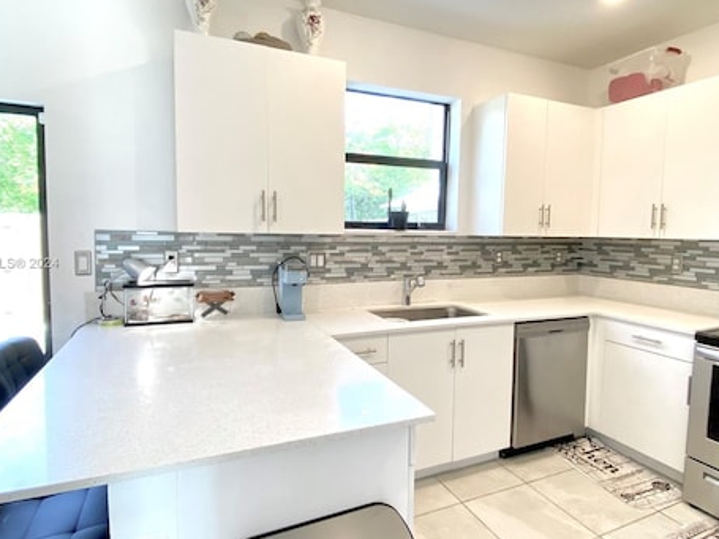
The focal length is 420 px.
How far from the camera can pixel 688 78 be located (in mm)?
2741

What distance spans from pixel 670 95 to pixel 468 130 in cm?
120

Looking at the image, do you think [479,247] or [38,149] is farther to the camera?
[479,247]

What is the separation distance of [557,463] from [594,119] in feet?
7.65

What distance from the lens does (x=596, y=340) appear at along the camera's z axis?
276 cm

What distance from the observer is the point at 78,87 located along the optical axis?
2045 mm

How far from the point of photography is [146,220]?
2.21 metres

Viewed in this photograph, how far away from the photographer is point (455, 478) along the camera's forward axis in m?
2.45

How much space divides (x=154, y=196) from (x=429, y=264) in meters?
1.76

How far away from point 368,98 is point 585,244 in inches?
84.4

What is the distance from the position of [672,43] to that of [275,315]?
3170 millimetres

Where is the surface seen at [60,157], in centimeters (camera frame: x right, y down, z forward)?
(-145, -55, 205)

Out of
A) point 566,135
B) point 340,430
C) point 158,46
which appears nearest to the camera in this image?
point 340,430

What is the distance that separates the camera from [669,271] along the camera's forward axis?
288 centimetres

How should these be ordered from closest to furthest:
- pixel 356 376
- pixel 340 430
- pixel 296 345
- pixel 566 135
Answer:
pixel 340 430, pixel 356 376, pixel 296 345, pixel 566 135

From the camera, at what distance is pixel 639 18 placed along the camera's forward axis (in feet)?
8.26

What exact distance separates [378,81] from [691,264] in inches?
92.7

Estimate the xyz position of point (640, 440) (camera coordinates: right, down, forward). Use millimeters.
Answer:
(1664, 1008, 2501)

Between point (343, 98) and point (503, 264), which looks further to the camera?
point (503, 264)

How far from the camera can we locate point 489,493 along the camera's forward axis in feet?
7.53

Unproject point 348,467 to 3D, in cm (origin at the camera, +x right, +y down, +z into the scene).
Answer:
(-3, 56, 120)

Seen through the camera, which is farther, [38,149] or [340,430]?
[38,149]

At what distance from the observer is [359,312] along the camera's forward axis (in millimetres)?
2609
